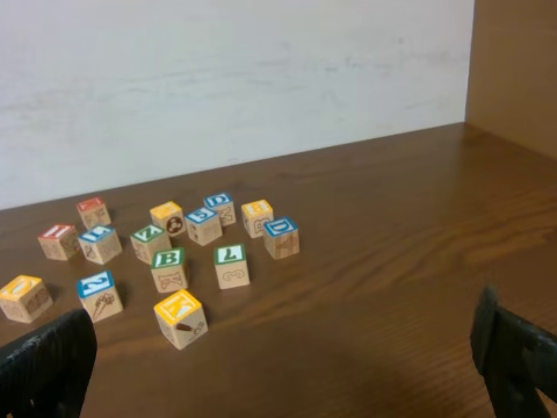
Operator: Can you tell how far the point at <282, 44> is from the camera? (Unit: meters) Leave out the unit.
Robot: 0.57
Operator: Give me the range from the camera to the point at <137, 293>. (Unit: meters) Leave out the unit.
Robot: 0.37
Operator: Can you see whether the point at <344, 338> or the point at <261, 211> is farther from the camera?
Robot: point at <261, 211>
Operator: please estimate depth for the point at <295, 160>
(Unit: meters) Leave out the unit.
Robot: 0.63
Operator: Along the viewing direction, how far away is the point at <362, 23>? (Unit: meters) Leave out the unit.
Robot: 0.59
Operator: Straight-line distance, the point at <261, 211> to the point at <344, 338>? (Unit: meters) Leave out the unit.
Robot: 0.18
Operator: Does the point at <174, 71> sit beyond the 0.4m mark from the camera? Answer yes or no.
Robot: yes
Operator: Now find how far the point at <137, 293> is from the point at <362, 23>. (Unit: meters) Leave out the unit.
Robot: 0.52
